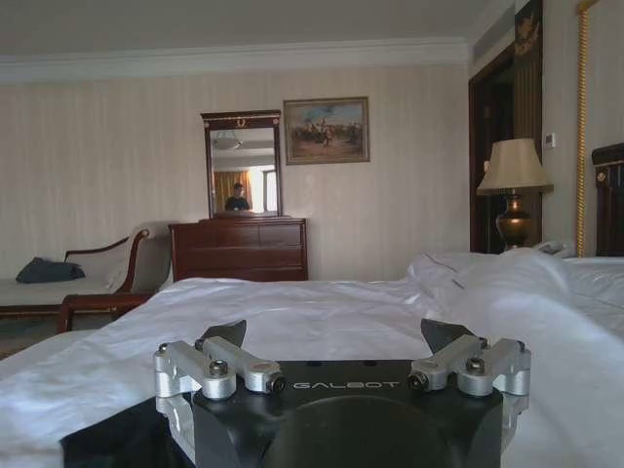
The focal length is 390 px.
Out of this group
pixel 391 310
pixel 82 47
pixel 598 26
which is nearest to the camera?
pixel 391 310

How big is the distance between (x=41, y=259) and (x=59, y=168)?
88.0 cm

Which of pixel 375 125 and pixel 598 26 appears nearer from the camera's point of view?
pixel 598 26

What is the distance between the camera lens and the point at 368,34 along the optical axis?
3.360 m

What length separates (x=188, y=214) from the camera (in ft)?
11.866

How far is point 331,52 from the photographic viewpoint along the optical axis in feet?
11.490

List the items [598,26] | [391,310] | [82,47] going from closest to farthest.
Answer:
[391,310], [598,26], [82,47]

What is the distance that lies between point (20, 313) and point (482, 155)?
4.026 meters

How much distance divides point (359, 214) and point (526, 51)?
1778mm

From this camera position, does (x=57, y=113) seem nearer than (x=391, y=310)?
No

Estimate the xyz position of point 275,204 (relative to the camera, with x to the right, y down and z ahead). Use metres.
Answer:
(-0.356, -0.337, 3.575)

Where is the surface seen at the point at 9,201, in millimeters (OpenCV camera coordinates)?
(-2896, -376, 3621)

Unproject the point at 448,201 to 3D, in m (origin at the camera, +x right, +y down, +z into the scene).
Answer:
(1.264, -0.368, 3.588)

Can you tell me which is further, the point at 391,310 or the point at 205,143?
the point at 205,143

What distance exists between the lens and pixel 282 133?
11.649ft

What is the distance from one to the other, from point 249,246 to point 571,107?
2368 mm

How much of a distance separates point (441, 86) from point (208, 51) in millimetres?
2158

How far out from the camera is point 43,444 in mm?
524

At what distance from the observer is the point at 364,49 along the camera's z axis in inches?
137.72

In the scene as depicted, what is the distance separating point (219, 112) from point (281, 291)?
252.0 cm

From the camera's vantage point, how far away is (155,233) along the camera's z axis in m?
2.996

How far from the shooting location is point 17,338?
9.680ft

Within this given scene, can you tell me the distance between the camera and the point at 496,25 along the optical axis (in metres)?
2.919
